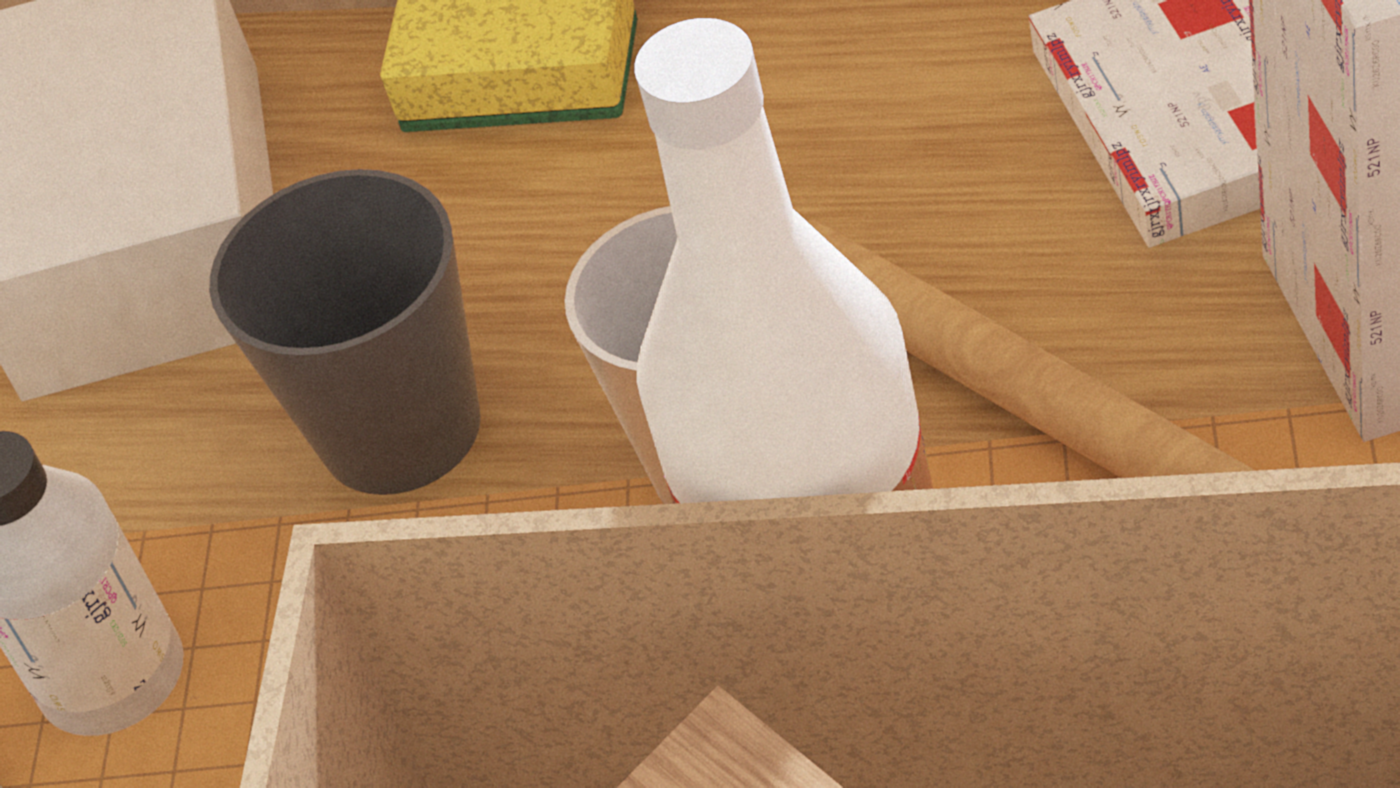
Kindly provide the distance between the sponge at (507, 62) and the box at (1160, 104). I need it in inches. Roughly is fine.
10
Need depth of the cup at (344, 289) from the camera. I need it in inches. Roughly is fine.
42
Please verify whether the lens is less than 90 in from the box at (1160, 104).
yes
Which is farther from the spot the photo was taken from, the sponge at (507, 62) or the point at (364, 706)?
sponge at (507, 62)
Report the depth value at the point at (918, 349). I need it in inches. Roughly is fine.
41
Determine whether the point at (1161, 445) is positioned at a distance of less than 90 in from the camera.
yes
